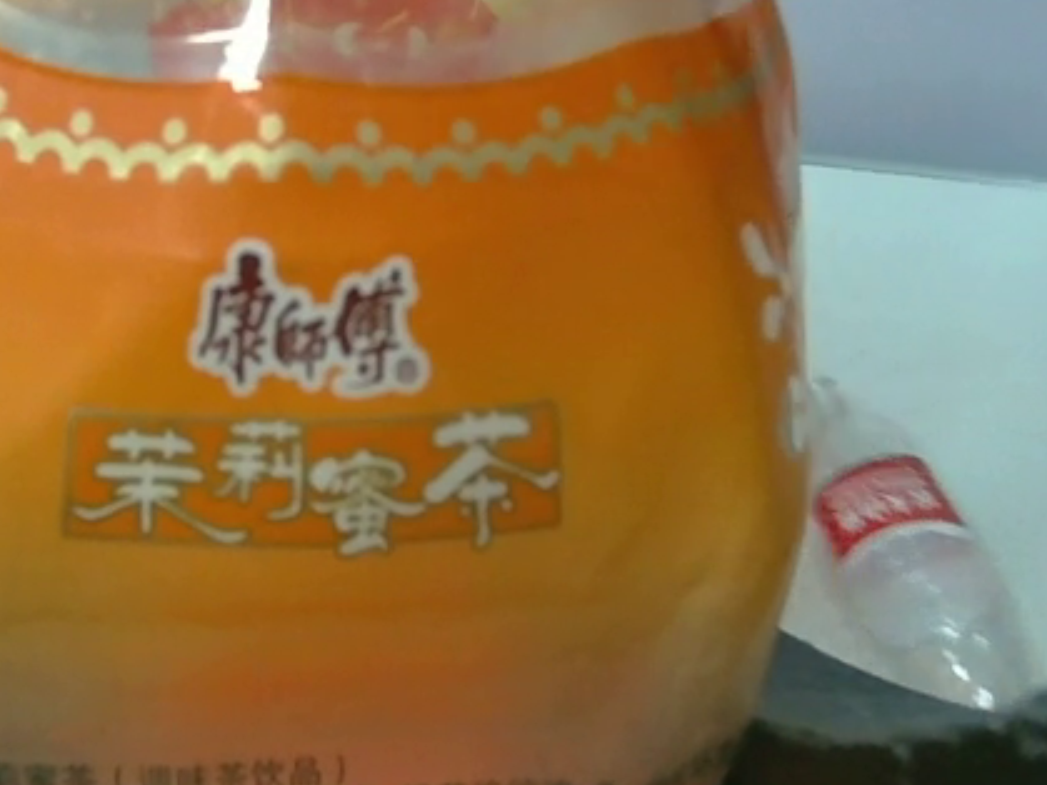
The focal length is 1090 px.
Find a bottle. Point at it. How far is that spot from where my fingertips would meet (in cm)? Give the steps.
Where the fingertips would meet: pixel (329, 479), depth ≈ 14.9 cm
Bottle: pixel (920, 586), depth ≈ 60.3 cm
Forward = object depth - fingertip depth = 60.3 - 14.9 = 45.4 cm
Right of the fingertips ≈ 31.6 cm
Down from the fingertips ≈ 11.2 cm
Total distance = √(forward² + right² + down²) = √(45.4² + 31.6² + 11.2²) = 56.4 cm
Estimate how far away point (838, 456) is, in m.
0.678
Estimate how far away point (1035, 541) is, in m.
0.599
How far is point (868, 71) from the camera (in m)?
0.813
